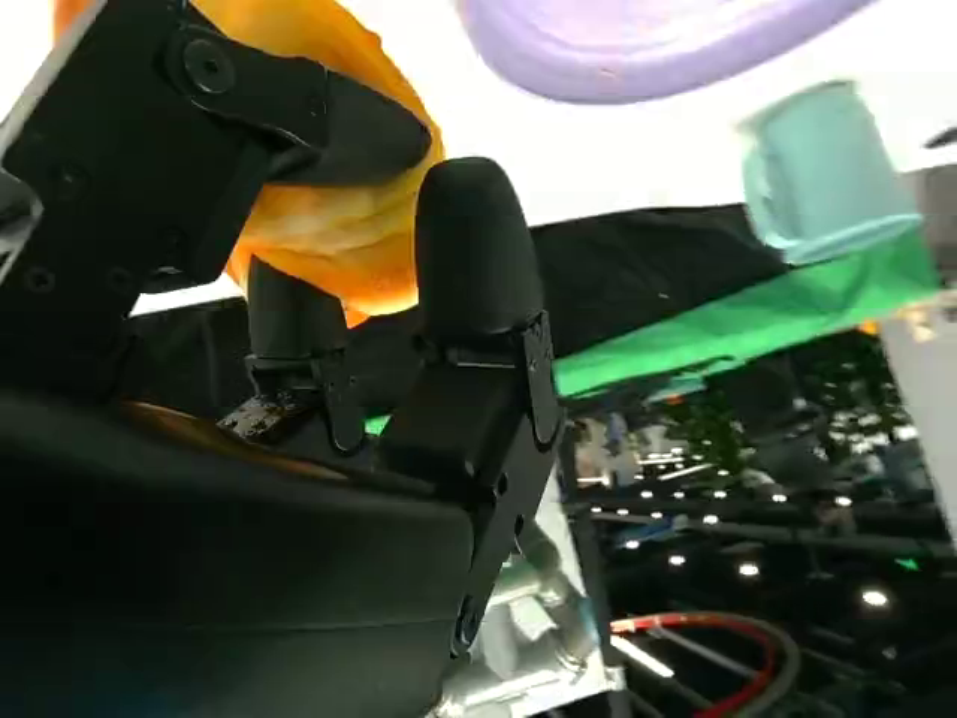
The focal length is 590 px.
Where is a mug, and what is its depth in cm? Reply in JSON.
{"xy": [826, 195], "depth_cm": 35.3}
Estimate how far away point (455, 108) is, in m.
0.287
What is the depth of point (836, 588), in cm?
434.1
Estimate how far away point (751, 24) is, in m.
0.253
